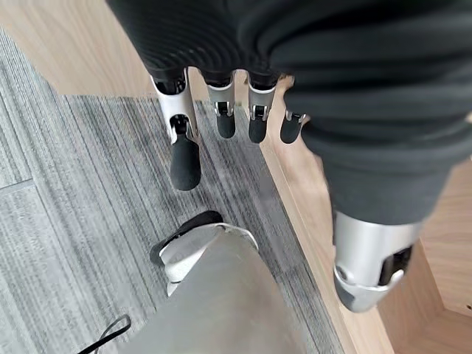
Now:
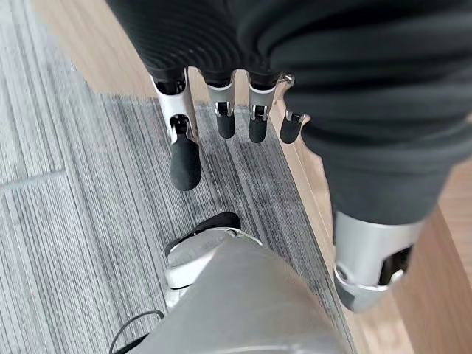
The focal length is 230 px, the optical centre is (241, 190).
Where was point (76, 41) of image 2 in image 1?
[37, 45]
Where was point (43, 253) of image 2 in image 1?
[19, 270]
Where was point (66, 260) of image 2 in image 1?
[46, 275]
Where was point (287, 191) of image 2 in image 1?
[266, 186]
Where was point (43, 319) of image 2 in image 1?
[28, 337]
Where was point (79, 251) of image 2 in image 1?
[58, 264]
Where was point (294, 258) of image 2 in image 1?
[275, 248]
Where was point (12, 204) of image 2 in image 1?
out of view
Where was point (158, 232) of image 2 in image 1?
[141, 237]
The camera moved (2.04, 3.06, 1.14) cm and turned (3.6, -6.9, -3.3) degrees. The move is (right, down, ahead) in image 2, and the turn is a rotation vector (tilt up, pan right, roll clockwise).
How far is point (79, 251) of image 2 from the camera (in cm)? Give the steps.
In image 1: (58, 264)
Lens distortion: small
With the camera's turn undone = (58, 264) rotated by (-3.6, 6.9, 3.3) degrees = (92, 264)
Parallax in x = 92 - 79 = 13 px
Pixels from centre = 92 - 241 = -149 px
Depth = (focal length * move right - pixels from centre * move ahead) / parallax = (230 * 2.04 - (-149) * 1.14) / 13 = (469.2 - (-169.86)) / 13 = 639.06 / 13 = 49.2 cm
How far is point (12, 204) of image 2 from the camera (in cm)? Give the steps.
In image 1: out of view, so can't triangulate
Estimated depth ≈ 47.1 cm
